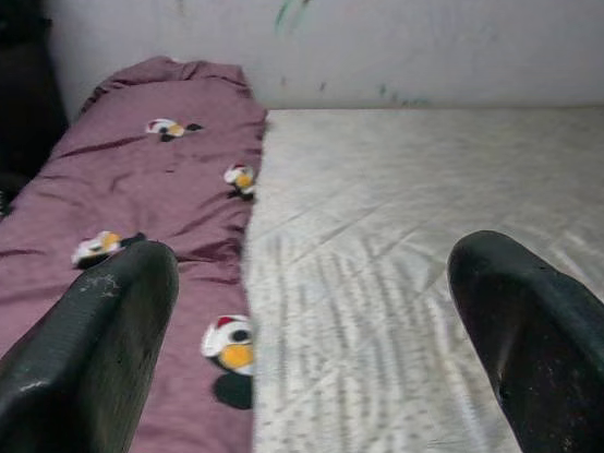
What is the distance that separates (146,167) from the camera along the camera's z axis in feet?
3.03

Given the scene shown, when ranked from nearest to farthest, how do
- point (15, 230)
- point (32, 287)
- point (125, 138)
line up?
point (32, 287) → point (15, 230) → point (125, 138)

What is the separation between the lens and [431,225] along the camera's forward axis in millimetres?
810

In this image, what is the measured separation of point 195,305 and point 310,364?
17.2 cm

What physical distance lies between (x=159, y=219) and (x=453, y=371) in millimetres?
525

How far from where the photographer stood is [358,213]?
843mm

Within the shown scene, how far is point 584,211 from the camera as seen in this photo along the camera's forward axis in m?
0.87

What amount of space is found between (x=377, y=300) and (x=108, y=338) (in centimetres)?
59.5

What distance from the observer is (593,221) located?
0.84m

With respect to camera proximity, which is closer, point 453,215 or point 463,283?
point 463,283

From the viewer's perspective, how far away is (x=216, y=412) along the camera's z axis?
457mm

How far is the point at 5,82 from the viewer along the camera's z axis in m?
1.01

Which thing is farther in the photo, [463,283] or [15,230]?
[15,230]

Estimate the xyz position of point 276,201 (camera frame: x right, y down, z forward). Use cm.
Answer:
(-5.2, -4.9, 87.6)

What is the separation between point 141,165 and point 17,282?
0.37 metres

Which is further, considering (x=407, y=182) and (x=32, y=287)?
(x=407, y=182)

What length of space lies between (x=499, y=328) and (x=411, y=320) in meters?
0.55

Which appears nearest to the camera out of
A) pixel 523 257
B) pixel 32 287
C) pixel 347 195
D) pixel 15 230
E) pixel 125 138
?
pixel 523 257

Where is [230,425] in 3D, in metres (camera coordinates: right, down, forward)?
(-0.074, 0.204, 0.449)

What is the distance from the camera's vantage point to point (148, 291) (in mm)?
84

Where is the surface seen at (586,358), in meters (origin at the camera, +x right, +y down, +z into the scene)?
(0.039, 0.018, 0.061)

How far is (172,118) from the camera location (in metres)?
1.11

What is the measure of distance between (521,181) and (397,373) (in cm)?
62.8
